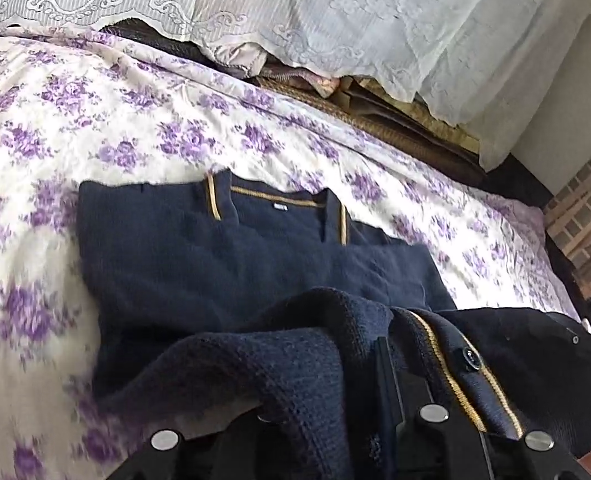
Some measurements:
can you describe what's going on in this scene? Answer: a gripper is handling a navy garment with yellow trim that's lying on a white sheet with purple flowers. behind it, some folded fabrics sit under a white lace cloth.
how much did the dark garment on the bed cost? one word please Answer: unknown
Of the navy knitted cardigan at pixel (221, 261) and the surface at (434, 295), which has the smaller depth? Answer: The navy knitted cardigan at pixel (221, 261)
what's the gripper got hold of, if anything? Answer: a dark navy knitted garment
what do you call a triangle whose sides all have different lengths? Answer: a scalene triangle
